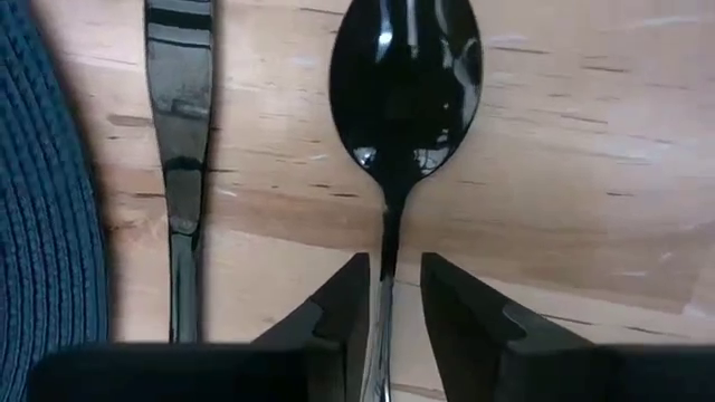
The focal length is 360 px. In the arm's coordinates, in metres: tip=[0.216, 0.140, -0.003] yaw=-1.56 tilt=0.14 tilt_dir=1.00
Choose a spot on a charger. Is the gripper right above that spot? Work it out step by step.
Charger: at (45, 190)
Going straight down, the gripper lands at: (395, 254)
Offset right in the picture ≈ -0.116 m
Offset up in the picture ≈ 0.018 m
Picture right, in the arm's axes = (cos(yaw), sin(yaw)) = (cos(-1.56), sin(-1.56)) = (0.011, -1.000)
Picture up, in the arm's axes = (-sin(yaw), cos(yaw)) = (1.000, 0.011)
Move = offset right · picture right + offset up · picture up = -0.116 · (0.011, -1.000) + 0.018 · (1.000, 0.011) = (0.017, 0.116) m
Goal = tip + move = (0.216, 0.140) + (0.017, 0.116) = (0.233, 0.256) m
Distance to move = √(0.017² + 0.116²) = 0.117 m
Lined up (within 0.02 m)? 0.117 ≥ 0.02, so no
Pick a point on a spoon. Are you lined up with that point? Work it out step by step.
Spoon: at (404, 78)
Going straight down, the gripper lands at: (395, 254)
Offset right in the picture ≈ 0.002 m
Offset up in the picture ≈ 0.053 m
Picture right, in the arm's axes = (cos(yaw), sin(yaw)) = (cos(-1.56), sin(-1.56)) = (0.011, -1.000)
Picture up, in the arm's axes = (-sin(yaw), cos(yaw)) = (1.000, 0.011)
Move = offset right · picture right + offset up · picture up = 0.002 · (0.011, -1.000) + 0.053 · (1.000, 0.011) = (0.053, -0.001) m
Goal = tip + move = (0.216, 0.140) + (0.053, -0.001) = (0.269, 0.139) m
Distance to move = √(0.053² + (-0.001)²) = 0.053 m
Lined up (within 0.02 m)? 0.053 ≥ 0.02, so no
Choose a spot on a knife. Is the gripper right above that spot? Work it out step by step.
Knife: at (180, 124)
Going straight down, the gripper lands at: (395, 254)
Offset right in the picture ≈ -0.068 m
Offset up in the picture ≈ 0.040 m
Picture right, in the arm's axes = (cos(yaw), sin(yaw)) = (cos(-1.56), sin(-1.56)) = (0.011, -1.000)
Picture up, in the arm's axes = (-sin(yaw), cos(yaw)) = (1.000, 0.011)
Move = offset right · picture right + offset up · picture up = -0.068 · (0.011, -1.000) + 0.040 · (1.000, 0.011) = (0.039, 0.068) m
Goal = tip + move = (0.216, 0.140) + (0.039, 0.068) = (0.255, 0.208) m
Distance to move = √(0.039² + 0.068²) = 0.078 m
Lined up (within 0.02 m)? 0.078 ≥ 0.02, so no
